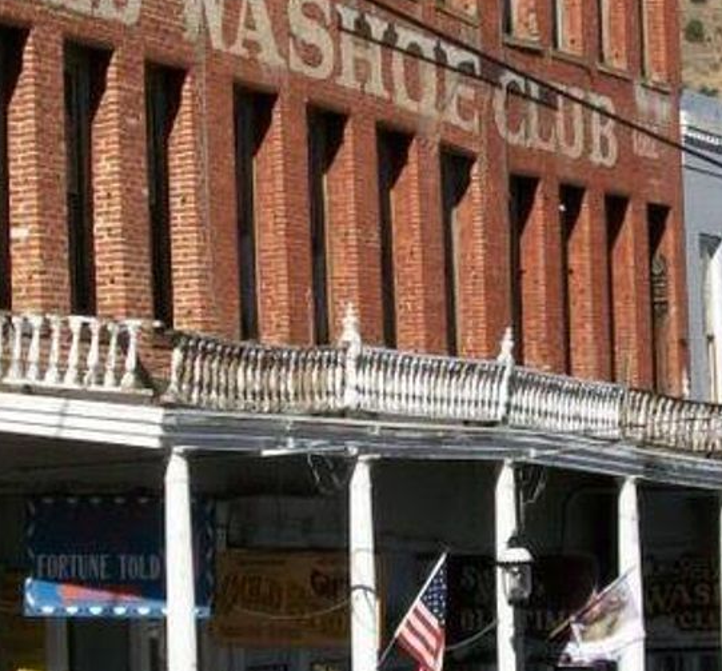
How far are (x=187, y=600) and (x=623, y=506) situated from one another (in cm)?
938

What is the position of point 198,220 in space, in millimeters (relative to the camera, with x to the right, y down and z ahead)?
(-1576, -1112, 32054)

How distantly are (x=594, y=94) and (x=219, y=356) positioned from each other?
14910 millimetres

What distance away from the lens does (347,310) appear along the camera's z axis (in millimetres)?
31583

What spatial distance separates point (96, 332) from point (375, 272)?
9152 mm

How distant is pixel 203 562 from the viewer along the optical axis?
97.6 feet

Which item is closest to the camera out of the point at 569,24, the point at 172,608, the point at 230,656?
the point at 172,608

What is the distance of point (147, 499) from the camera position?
2869 cm

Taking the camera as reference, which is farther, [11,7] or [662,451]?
[662,451]

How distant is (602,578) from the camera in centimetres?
4157

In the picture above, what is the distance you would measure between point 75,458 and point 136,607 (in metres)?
1.42

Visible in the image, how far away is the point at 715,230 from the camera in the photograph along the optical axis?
45.7m

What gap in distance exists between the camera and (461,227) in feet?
127

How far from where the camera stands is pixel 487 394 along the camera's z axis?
32.5m

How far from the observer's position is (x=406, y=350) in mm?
36384

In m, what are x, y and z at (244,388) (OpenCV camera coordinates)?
(-1.00, 0.46, 28.57)

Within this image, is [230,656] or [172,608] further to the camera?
[230,656]

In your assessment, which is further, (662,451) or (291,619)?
(662,451)

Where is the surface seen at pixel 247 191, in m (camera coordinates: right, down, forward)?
(-1.15, -1.47, 33.66)

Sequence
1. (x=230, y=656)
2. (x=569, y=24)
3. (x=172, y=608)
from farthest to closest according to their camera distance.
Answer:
1. (x=569, y=24)
2. (x=230, y=656)
3. (x=172, y=608)

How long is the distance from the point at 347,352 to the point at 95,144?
10.6 ft

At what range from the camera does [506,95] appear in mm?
39363

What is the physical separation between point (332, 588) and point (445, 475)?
21.1 feet
